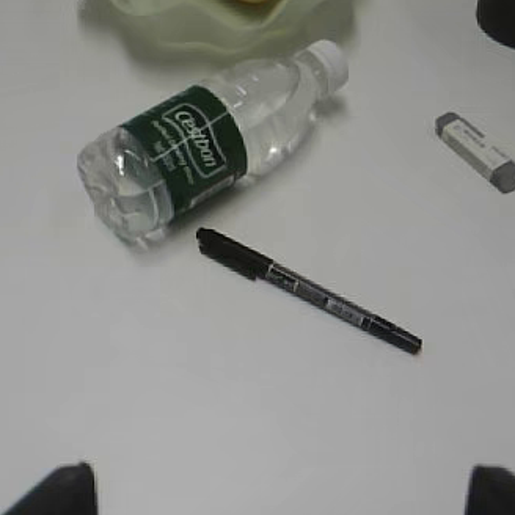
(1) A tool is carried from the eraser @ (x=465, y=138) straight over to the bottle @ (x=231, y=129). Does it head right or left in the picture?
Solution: left
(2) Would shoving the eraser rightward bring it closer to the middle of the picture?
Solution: no
